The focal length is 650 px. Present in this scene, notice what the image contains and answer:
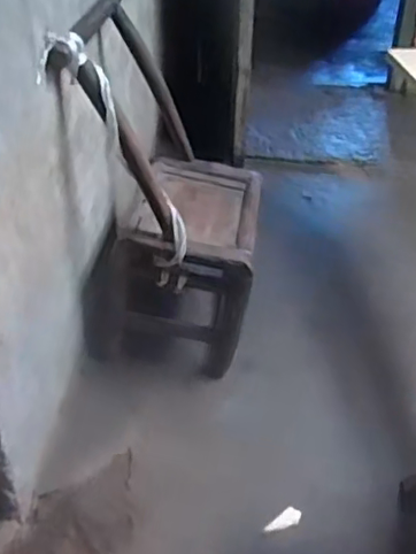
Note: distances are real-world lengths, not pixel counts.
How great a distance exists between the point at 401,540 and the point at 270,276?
2.272 ft

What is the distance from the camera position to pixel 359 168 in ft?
7.146

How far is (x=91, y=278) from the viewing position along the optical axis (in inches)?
50.63

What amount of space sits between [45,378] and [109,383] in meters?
0.193

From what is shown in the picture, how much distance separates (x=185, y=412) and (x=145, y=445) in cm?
11.7

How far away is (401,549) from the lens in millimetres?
1088

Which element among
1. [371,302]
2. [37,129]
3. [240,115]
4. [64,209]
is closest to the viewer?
[37,129]

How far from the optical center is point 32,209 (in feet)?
3.189

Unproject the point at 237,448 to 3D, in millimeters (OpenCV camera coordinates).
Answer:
(56, 324, 1238)

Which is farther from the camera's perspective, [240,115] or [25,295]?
[240,115]

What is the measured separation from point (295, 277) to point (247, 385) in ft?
1.150

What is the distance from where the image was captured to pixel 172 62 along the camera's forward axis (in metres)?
2.674

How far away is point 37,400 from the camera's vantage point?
108.5cm

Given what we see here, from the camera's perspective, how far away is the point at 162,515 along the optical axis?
1098 mm

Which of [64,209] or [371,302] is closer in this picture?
[64,209]

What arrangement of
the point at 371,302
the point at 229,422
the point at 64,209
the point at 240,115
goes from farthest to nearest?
the point at 240,115 → the point at 371,302 → the point at 229,422 → the point at 64,209

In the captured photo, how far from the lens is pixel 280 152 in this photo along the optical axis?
2209mm

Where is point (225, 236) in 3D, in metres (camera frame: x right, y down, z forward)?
(0.035, -0.080, 1.273)

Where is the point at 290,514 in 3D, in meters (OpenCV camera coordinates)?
(0.138, 0.399, 1.101)

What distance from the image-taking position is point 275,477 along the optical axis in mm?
1192

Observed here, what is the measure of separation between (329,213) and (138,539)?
3.861 feet

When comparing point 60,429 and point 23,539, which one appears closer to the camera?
point 23,539

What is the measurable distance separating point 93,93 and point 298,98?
1.698m
